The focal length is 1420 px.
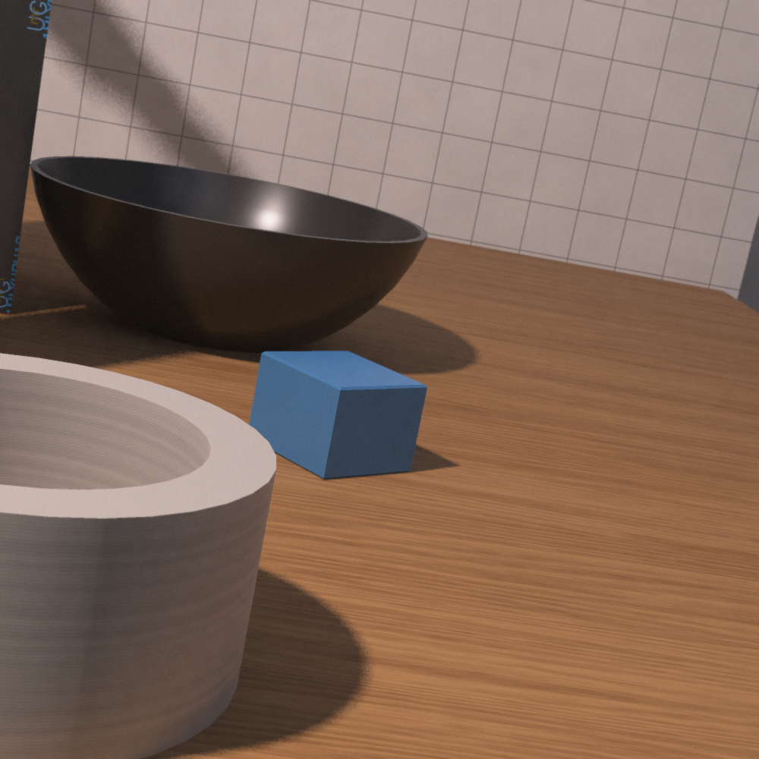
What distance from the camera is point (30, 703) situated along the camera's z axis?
244mm

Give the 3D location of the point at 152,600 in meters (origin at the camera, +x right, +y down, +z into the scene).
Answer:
(-0.040, 0.039, 0.250)

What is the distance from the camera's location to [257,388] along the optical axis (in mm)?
463

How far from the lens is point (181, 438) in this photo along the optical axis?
0.307 m

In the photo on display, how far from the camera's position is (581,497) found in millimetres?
476

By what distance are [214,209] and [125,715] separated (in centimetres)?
45.0

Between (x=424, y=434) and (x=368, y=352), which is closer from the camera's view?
(x=424, y=434)

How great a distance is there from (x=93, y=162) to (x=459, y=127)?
446mm

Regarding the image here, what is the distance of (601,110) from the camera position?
1.044 m

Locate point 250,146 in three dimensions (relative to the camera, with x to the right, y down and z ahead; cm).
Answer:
(-9.3, -17.0, 103.5)

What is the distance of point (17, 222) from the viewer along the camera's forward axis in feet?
1.847

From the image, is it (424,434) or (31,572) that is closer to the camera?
(31,572)

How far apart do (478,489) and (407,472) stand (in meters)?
0.024

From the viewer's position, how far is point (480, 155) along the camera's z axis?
104.6 centimetres

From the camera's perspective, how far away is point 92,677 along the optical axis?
0.812 feet

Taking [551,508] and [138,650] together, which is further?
[551,508]

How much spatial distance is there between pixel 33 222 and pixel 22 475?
49.4 centimetres

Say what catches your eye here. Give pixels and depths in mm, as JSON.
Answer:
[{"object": "bowl", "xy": [218, 260], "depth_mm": 531}]
